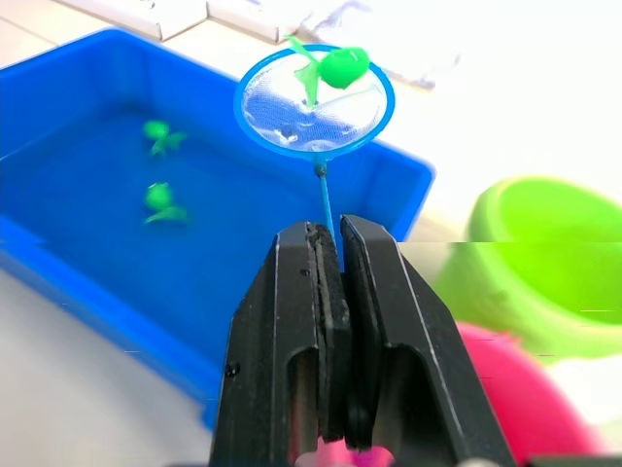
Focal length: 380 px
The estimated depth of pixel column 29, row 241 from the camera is 7.1 inches.
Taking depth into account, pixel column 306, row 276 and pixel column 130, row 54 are 12.6 inches apart.
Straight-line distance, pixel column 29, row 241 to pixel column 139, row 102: 7.7 inches.
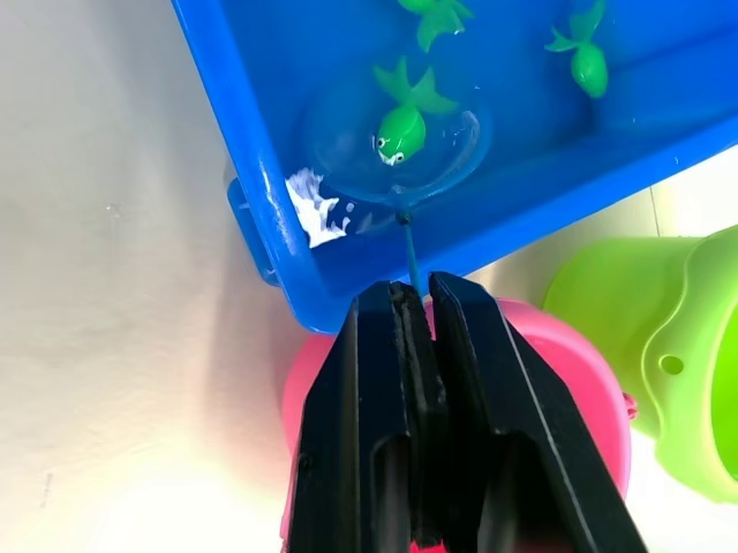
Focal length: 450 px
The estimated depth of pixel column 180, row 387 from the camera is 7.5 inches.
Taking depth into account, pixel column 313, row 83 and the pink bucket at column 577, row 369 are 5.9 inches apart.
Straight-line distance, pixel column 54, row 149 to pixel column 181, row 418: 4.6 inches.
